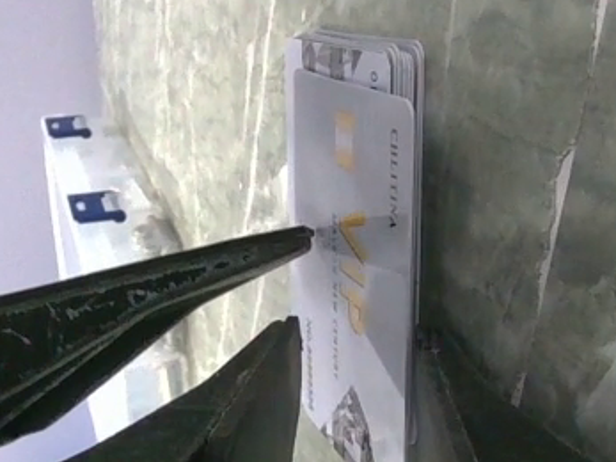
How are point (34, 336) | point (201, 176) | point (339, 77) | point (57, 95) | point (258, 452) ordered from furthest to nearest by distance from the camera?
point (57, 95)
point (201, 176)
point (339, 77)
point (34, 336)
point (258, 452)

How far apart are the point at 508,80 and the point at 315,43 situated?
59 mm

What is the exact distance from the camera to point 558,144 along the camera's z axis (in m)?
0.109

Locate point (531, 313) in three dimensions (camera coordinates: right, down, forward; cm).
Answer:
(3.6, 1.3, 12.0)

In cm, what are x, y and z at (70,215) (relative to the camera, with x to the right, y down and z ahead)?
(-11.5, -0.7, 38.8)

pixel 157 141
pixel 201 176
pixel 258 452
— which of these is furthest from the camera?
pixel 157 141

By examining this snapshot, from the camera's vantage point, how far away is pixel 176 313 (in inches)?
6.87

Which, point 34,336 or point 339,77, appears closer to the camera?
point 34,336

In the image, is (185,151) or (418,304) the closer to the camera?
(418,304)

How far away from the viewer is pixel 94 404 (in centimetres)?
42.7

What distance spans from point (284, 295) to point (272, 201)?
2.9 cm

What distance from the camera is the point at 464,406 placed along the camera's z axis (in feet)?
0.317

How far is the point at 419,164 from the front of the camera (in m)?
0.136

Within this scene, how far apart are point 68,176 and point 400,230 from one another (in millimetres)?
325

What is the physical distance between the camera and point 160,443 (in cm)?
8.7

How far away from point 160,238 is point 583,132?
299 mm

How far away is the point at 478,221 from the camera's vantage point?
0.429ft

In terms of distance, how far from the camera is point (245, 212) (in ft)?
0.868

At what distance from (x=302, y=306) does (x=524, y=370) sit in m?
0.074

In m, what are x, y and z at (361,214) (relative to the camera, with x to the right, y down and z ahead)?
(0.011, -0.003, 0.154)

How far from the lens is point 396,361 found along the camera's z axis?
0.488ft

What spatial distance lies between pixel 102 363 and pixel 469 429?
0.108 m

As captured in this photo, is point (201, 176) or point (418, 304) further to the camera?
point (201, 176)
